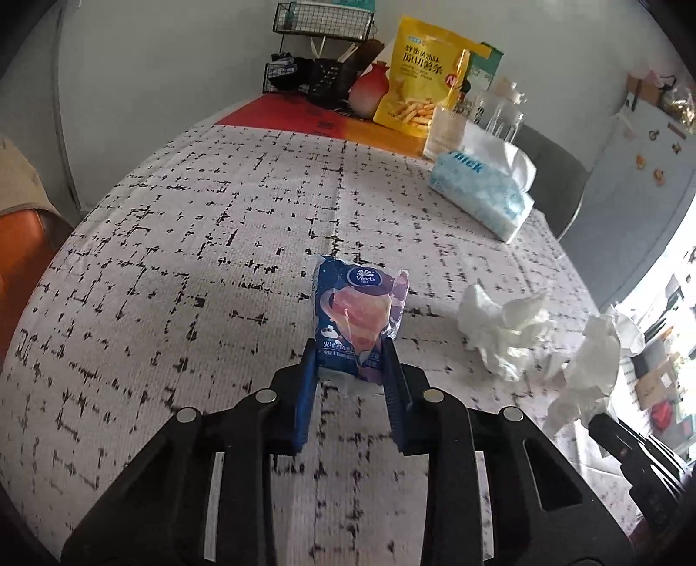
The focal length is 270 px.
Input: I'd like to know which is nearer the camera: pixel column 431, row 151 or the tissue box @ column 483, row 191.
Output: Should be the tissue box @ column 483, row 191.
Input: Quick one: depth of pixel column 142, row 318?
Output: 13.5 cm from the camera.
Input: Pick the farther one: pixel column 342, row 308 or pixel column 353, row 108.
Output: Pixel column 353, row 108 is the more distant one.
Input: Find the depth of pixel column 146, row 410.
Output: Its depth is about 10.2 cm.
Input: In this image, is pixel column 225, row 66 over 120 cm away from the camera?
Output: no
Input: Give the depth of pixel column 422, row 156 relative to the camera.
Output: I'd estimate 44.3 cm.
